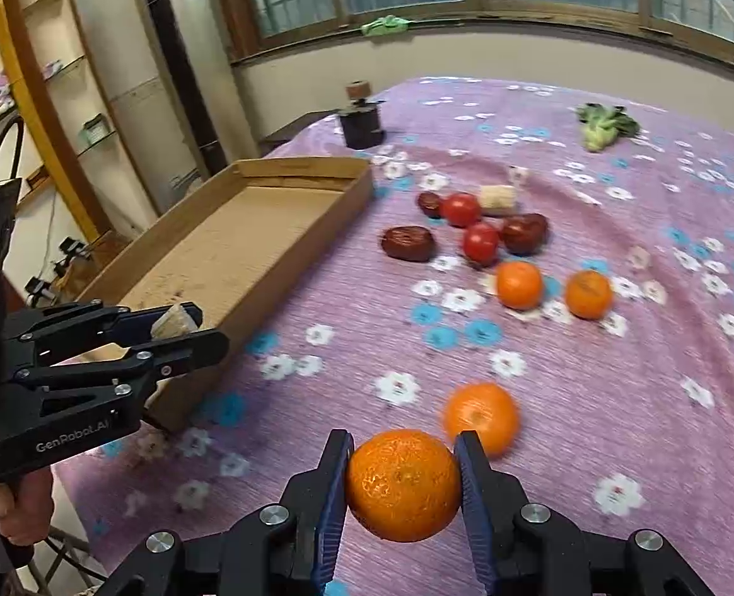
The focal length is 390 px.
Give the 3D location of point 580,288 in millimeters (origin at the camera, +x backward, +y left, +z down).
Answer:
(-215, -131, -9)

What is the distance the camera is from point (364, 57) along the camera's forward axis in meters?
1.467

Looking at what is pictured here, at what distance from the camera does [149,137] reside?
1.807 metres

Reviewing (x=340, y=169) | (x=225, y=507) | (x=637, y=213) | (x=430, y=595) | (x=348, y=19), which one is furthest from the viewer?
(x=348, y=19)

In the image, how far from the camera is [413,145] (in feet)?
1.491

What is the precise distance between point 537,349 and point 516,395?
37 millimetres

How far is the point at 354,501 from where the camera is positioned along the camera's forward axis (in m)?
0.096

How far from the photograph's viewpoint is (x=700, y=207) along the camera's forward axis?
28.5cm

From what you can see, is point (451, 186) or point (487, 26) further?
point (487, 26)

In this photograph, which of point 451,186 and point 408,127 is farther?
point 408,127

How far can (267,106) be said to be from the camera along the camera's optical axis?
1961 millimetres

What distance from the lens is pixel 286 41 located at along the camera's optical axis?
172.7cm

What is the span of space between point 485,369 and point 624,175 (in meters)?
0.310

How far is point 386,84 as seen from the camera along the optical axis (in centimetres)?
151.0

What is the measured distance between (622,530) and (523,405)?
0.288 feet

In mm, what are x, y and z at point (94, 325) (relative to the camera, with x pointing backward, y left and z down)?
(-178, 153, 10)

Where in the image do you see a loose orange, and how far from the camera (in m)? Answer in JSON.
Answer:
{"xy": [481, 417], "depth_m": 0.165}

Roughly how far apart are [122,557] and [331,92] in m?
1.912
